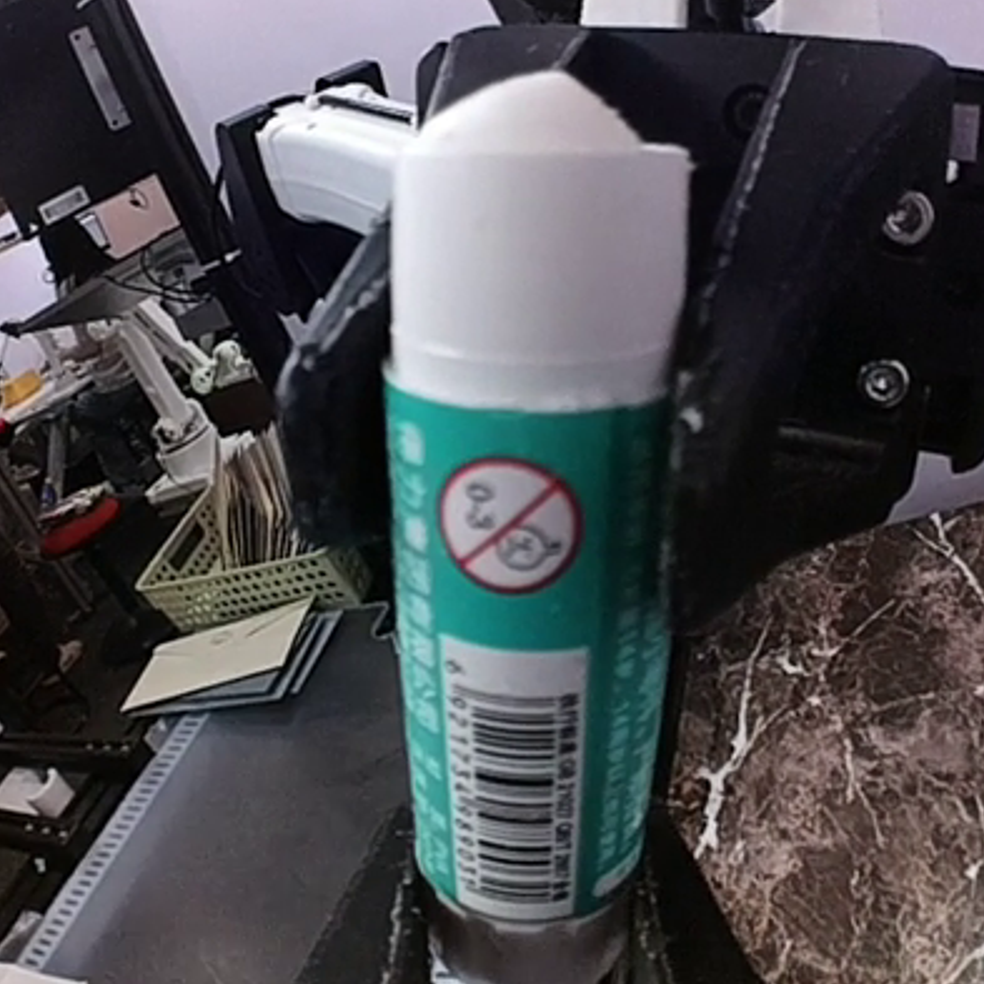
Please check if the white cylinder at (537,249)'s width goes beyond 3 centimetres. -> No
